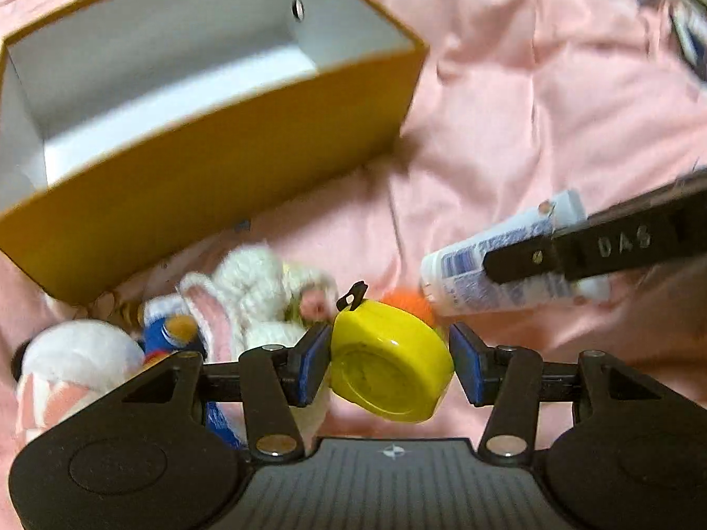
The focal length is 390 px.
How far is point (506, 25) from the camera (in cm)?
29.4
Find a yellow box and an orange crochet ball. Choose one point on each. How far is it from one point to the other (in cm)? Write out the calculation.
Yellow box: pixel (168, 106), depth ≈ 30.5 cm
Orange crochet ball: pixel (397, 295), depth ≈ 25.5 cm
Difference across the image ≈ 26.5 cm
Depth difference = 30.5 − 25.5 = 5.0 cm
Distance = √(difference across the image² + depth difference²) = √(26.5² + 5.0²) = 27.0 cm
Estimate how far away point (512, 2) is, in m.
0.282
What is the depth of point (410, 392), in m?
0.128
